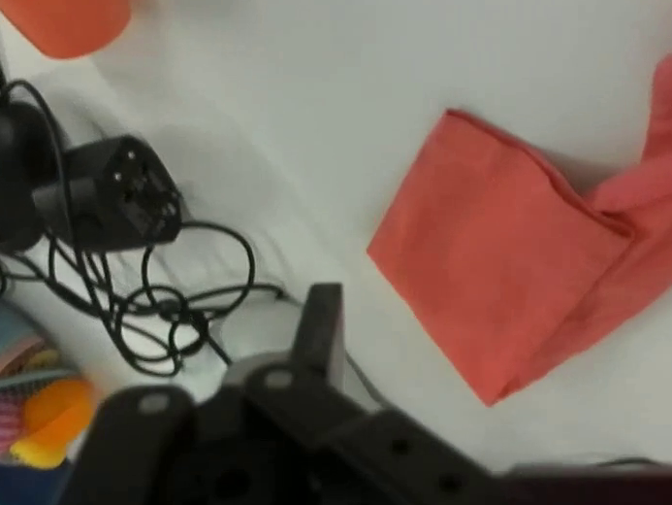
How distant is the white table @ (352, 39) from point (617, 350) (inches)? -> Looks like 9.3 inches.
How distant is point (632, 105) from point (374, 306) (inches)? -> Looks like 8.5 inches.
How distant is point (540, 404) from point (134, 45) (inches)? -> Looks like 13.1 inches.
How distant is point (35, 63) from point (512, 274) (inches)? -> Looks like 11.5 inches.
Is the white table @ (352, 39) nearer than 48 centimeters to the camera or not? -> yes
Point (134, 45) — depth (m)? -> Estimated at 0.378 meters.
